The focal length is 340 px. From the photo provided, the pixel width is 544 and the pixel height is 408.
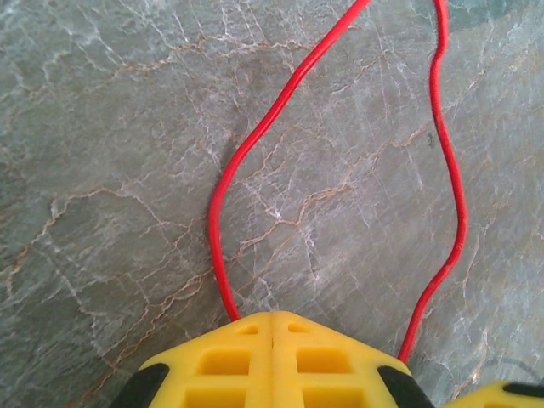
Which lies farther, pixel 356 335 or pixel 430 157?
pixel 430 157

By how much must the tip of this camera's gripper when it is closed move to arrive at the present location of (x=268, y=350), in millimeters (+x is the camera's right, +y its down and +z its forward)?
(-1, -4, -24)

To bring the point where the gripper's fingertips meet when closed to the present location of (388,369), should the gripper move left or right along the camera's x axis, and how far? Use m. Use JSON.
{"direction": "right", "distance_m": 0.021}

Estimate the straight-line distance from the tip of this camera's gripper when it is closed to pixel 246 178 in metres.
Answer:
0.045

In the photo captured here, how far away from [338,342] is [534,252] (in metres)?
0.275

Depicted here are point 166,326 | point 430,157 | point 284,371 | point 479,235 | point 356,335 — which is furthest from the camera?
point 479,235

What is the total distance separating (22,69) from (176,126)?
1.39 inches

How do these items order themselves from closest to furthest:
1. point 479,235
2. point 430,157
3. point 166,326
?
point 166,326
point 430,157
point 479,235

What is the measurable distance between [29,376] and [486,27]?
0.268m

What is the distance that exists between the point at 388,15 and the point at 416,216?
92mm

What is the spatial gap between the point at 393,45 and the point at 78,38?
12.7 centimetres

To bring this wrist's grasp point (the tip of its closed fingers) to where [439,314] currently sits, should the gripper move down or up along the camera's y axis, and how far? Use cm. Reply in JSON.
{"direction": "down", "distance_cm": 2.5}

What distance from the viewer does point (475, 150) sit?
198 millimetres

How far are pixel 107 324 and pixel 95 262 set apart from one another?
0.016m

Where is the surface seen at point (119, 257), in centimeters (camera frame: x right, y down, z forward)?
(-3.8, 1.3, 8.4)

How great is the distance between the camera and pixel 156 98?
0.088 metres

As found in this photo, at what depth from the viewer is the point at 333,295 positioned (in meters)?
0.131

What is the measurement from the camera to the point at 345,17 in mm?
129

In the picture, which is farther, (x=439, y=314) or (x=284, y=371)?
(x=439, y=314)

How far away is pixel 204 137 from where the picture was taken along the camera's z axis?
0.097 meters

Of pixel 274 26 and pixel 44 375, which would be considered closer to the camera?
pixel 44 375

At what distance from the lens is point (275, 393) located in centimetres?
5.6

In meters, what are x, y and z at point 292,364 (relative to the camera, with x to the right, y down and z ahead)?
(0.005, 0.031, 0.065)

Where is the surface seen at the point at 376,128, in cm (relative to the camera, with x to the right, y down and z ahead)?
(4.6, -3.3, 14.3)

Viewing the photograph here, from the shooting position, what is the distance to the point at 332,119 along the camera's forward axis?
12.7 centimetres

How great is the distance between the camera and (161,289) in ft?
0.298

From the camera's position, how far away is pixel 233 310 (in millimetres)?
103
